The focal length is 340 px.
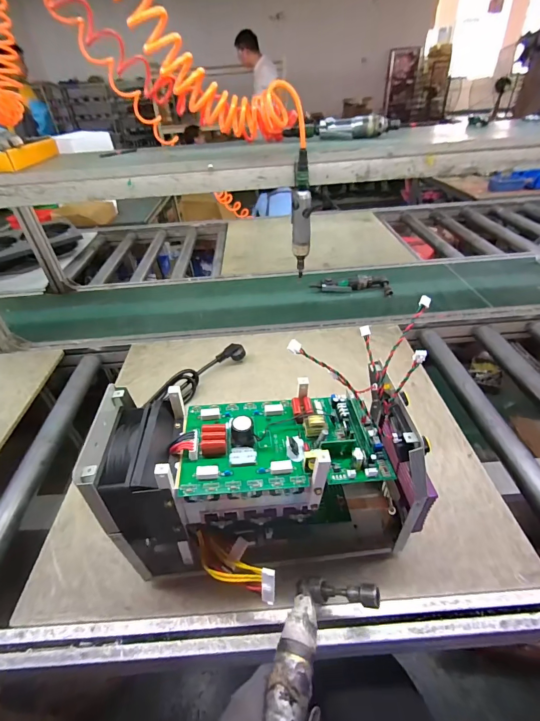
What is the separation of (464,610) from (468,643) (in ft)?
0.11

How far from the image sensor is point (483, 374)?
1808 millimetres

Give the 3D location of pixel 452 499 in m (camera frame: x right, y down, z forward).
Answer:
(0.285, 0.218, 0.528)

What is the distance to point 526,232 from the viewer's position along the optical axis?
1.60 metres

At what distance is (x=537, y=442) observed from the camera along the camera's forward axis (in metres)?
1.05

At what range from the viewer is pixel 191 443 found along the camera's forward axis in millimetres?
373

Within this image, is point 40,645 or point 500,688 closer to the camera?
point 40,645

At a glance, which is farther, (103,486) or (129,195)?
(129,195)

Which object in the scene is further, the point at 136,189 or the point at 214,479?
the point at 136,189

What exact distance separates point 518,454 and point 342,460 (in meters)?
0.43

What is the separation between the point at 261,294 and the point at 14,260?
3.713 feet

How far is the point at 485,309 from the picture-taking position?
93.8 centimetres

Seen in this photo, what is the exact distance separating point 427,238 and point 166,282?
114.4cm

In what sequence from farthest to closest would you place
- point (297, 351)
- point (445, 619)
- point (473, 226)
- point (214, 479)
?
1. point (473, 226)
2. point (445, 619)
3. point (214, 479)
4. point (297, 351)

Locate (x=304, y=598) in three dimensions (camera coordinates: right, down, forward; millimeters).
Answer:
(40, 279, 395)

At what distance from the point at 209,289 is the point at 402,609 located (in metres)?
0.95

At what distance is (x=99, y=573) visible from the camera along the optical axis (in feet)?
1.54

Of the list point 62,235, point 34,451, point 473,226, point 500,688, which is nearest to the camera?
point 34,451

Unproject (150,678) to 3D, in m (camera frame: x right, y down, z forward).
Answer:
(-0.332, 0.883, 0.939)

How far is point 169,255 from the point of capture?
2238 mm

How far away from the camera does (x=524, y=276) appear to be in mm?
1096

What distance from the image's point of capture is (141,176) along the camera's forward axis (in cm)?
68.1

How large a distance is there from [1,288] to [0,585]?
112.9 centimetres
